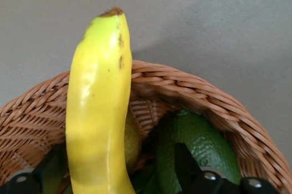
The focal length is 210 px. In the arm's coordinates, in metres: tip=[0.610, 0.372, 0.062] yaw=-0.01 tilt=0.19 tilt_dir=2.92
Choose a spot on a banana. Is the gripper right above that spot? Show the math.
Banana: at (99, 103)
Where the gripper would land: (120, 149)
Gap right in the image ≈ 0.001 m
Gap up in the image ≈ 0.046 m
Image right, in the arm's axes = (cos(yaw), sin(yaw)) = (cos(-0.01), sin(-0.01)) = (1.000, -0.010)
Image up, in the arm's axes = (-sin(yaw), cos(yaw)) = (0.010, 1.000)
Move = gap right × image right + gap up × image up = 0.001 × (1.000, -0.010) + 0.046 × (0.010, 1.000) = (0.001, 0.046) m
Goal = tip + move = (0.610, 0.372) + (0.001, 0.046) = (0.611, 0.418) m
Distance to move = √(0.001² + 0.046²) = 0.046 m
Lined up (within 0.02 m)? 0.046 ≥ 0.02, so no
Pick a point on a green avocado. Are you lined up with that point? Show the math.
Green avocado: at (203, 145)
Where the gripper would land: (120, 149)
Gap right in the image ≈ 0.060 m
Gap up in the image ≈ 0.009 m
Image right, in the arm's axes = (cos(yaw), sin(yaw)) = (cos(-0.01), sin(-0.01)) = (1.000, -0.010)
Image up, in the arm's axes = (-sin(yaw), cos(yaw)) = (0.010, 1.000)
Move = gap right × image right + gap up × image up = 0.060 × (1.000, -0.010) + 0.009 × (0.010, 1.000) = (0.060, 0.008) m
Goal = tip + move = (0.610, 0.372) + (0.060, 0.008) = (0.670, 0.380) m
Distance to move = √(0.060² + 0.008²) = 0.061 m
Lined up (within 0.02 m)? 0.061 ≥ 0.02, so no
